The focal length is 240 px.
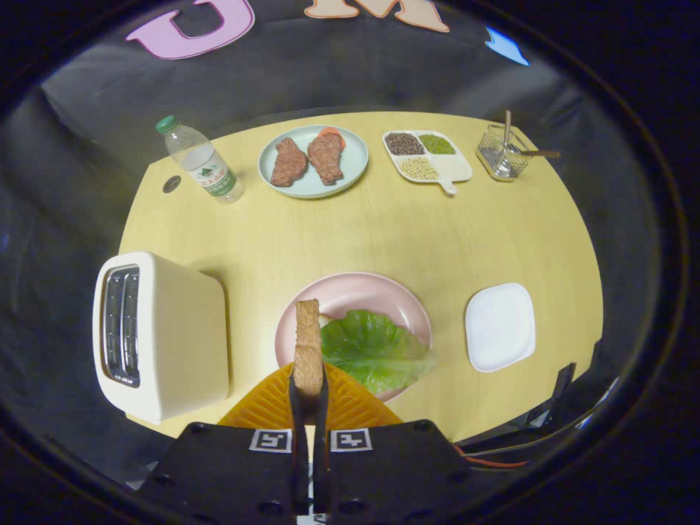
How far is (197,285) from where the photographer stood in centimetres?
26.5

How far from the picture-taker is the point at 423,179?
1.318ft

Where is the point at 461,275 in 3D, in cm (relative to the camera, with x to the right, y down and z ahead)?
(17.9, 2.2, 35.4)

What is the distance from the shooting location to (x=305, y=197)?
39.7cm

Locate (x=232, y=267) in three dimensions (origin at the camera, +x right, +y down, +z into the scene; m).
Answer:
(-0.195, 0.008, 0.367)

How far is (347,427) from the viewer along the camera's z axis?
0.07m

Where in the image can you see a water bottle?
(200, 160)

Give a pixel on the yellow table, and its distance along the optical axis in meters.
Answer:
[423,233], 0.381 meters

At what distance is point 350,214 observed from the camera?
397mm

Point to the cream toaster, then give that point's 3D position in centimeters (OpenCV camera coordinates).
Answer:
(160, 335), at (-18.5, 8.4, 17.2)

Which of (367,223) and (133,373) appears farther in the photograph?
(367,223)

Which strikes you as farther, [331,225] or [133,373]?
[331,225]

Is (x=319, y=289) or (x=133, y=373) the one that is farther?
(x=319, y=289)

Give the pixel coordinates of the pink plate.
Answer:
[350, 288]

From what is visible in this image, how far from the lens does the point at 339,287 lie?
333 mm

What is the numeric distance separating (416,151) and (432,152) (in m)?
0.03

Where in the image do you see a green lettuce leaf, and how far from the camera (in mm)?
(375,351), 292 mm

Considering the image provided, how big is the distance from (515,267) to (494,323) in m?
0.12

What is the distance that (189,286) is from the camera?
0.24 metres

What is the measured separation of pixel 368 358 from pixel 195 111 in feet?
2.61

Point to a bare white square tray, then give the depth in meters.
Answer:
[499,326], 0.313 meters

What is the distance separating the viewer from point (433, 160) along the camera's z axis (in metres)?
0.42

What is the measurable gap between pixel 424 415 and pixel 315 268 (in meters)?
0.32
